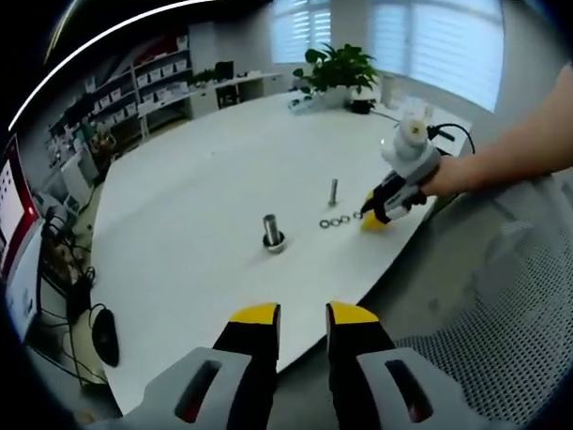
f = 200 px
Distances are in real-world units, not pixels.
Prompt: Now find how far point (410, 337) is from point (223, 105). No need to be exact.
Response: 430 cm

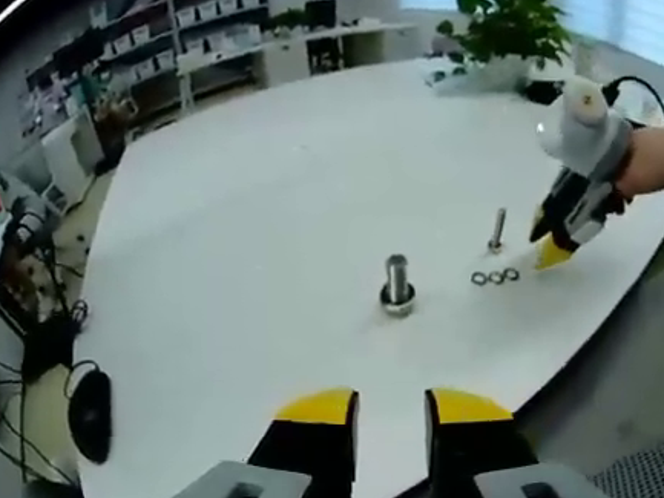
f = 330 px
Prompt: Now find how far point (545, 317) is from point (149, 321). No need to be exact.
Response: 47 cm

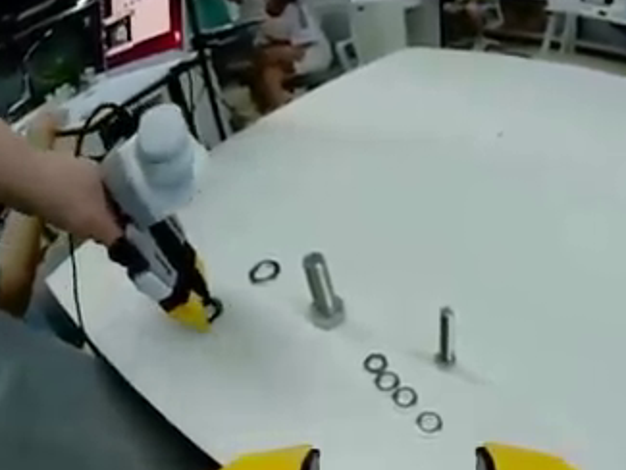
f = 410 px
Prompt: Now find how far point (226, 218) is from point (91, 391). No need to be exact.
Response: 29 cm

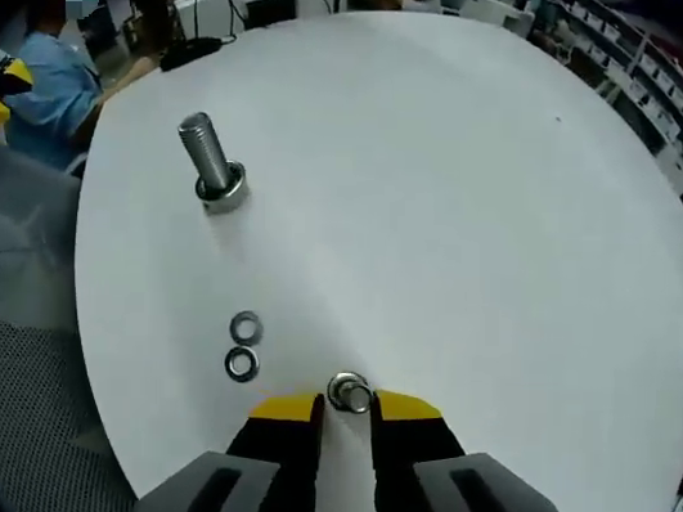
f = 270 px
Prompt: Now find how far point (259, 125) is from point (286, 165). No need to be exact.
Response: 6 cm

